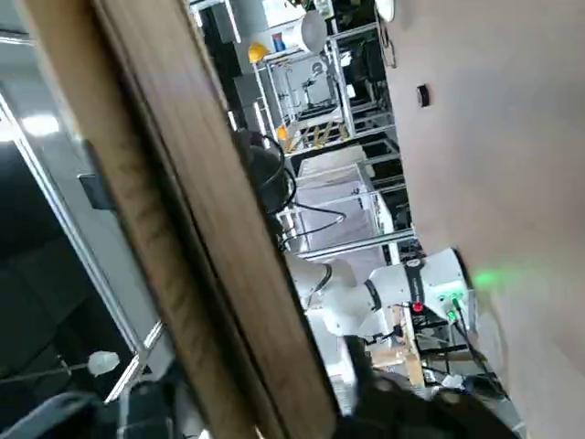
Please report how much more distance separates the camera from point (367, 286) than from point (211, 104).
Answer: Around 85.3 cm
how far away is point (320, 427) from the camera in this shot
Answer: Around 10.6 cm
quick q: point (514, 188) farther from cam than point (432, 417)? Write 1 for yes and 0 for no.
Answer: 1
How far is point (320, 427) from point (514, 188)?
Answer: Around 58.0 cm
